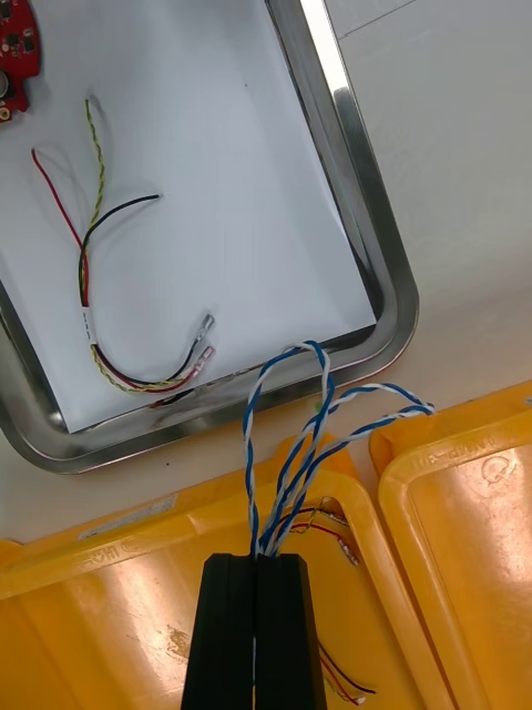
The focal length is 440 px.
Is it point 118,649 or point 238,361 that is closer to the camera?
point 238,361

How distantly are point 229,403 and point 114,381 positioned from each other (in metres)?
0.08

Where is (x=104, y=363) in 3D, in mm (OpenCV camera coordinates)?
(-98, 6, 282)

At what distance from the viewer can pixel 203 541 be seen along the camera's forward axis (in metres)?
0.31

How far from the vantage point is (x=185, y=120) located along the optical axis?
244mm

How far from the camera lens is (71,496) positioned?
31.5cm

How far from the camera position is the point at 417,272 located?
257mm

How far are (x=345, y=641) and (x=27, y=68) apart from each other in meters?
0.43

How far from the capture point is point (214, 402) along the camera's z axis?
26.1 cm

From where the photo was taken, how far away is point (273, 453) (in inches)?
11.46

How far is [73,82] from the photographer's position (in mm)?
244

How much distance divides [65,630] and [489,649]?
318mm

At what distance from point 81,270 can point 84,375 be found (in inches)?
2.68

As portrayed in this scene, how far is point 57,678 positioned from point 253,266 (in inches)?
14.13

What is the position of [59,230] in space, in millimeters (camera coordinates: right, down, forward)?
(-120, -76, 265)

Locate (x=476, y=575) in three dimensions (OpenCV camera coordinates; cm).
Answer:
(15.1, 15.2, 29.8)

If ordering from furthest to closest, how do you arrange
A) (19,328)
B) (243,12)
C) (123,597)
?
(123,597) > (19,328) > (243,12)

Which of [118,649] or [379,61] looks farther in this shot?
[118,649]

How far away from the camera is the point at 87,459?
0.27m

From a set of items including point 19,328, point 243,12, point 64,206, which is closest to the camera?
point 243,12

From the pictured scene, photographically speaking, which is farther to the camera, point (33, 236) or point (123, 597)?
point (123, 597)

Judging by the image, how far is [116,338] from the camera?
278mm

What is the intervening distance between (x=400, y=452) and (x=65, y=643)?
312 mm
